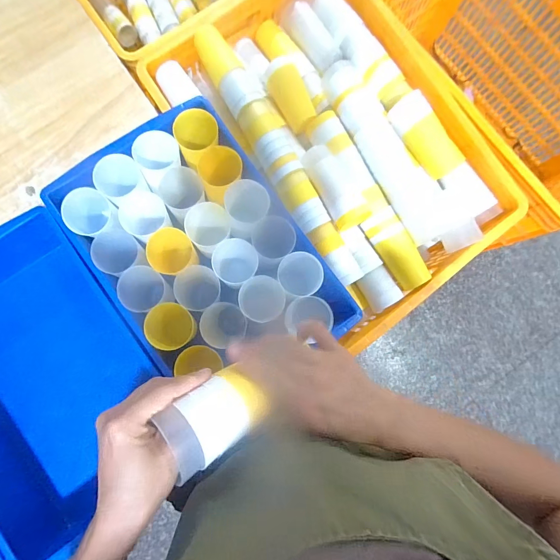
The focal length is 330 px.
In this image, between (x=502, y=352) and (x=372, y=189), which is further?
(x=502, y=352)

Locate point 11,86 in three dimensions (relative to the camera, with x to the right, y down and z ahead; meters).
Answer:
(-0.452, -0.324, 0.544)

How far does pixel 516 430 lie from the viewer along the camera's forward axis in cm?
132.1

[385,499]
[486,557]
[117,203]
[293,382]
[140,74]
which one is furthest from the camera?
[140,74]

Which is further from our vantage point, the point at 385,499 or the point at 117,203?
the point at 117,203

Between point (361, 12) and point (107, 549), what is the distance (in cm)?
87.4

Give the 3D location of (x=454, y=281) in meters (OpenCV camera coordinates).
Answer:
(0.724, 0.010, 1.404)

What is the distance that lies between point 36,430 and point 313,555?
1.647 feet

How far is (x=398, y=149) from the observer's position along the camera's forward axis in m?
0.64

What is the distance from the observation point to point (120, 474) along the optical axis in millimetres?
225

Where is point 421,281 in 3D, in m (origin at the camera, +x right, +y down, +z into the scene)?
(0.253, 0.004, 0.606)

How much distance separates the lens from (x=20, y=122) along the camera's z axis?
0.53 meters

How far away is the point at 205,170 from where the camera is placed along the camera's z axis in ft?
1.60

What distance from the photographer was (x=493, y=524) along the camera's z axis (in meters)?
0.19

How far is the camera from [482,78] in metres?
1.02

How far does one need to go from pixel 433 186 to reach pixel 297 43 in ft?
1.34

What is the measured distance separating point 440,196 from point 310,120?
0.28 meters

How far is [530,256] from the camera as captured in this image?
4.709 feet

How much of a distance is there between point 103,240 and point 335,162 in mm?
395

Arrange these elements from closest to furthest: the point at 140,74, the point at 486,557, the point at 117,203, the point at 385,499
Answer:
the point at 486,557
the point at 385,499
the point at 117,203
the point at 140,74

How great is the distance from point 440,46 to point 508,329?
1.07 metres

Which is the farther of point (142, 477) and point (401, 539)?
point (142, 477)

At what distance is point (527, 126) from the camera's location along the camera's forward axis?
1000 mm
